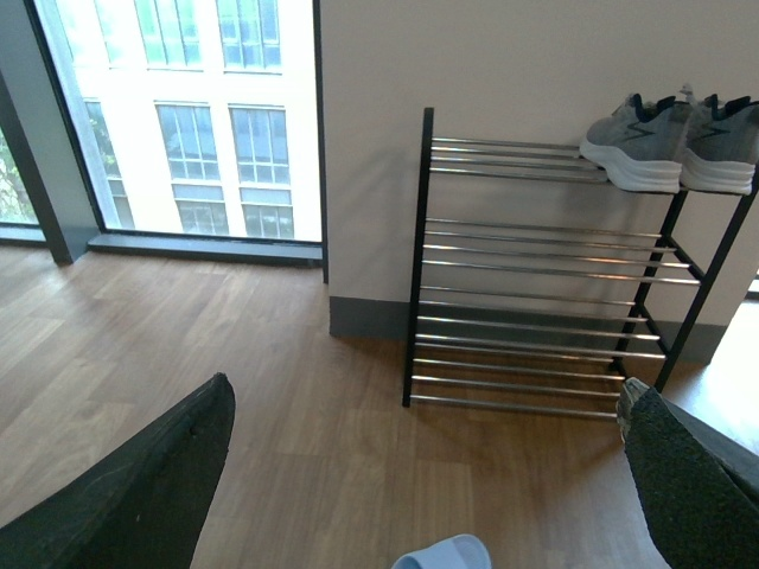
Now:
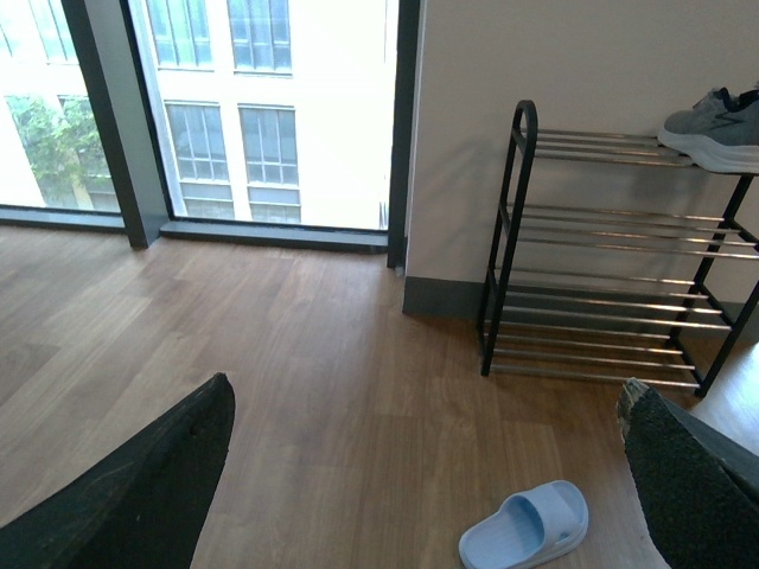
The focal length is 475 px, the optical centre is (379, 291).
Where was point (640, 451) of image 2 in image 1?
on the gripper
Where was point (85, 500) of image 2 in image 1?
on the gripper
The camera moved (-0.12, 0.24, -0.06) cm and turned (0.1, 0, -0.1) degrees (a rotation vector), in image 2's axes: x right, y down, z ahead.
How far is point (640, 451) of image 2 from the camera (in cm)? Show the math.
Same point in image 1: it moves with the camera, so can't triangulate
Depth by eye ≈ 9.1 cm
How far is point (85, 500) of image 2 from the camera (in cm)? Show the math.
Same point in image 1: it moves with the camera, so can't triangulate
Depth by eye ≈ 6.4 cm
